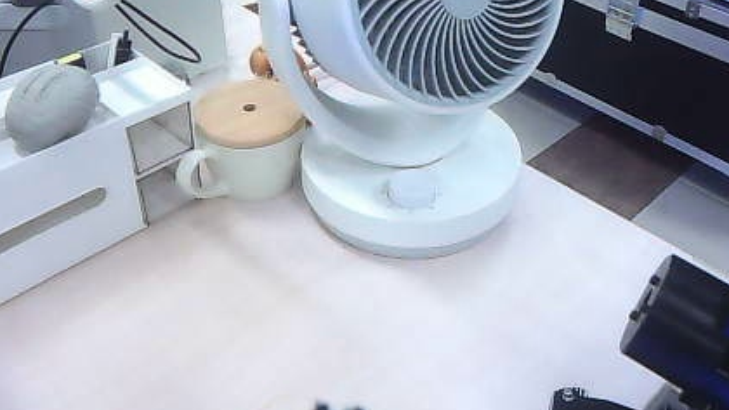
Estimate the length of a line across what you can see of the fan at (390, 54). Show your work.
Actual size: about 22.2 cm
Edge pixels: (269, 54), (542, 54)
Apparent size = 542 - 269 = 273 px
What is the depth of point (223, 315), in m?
0.62
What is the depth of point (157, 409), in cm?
55.4
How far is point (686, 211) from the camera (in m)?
1.85
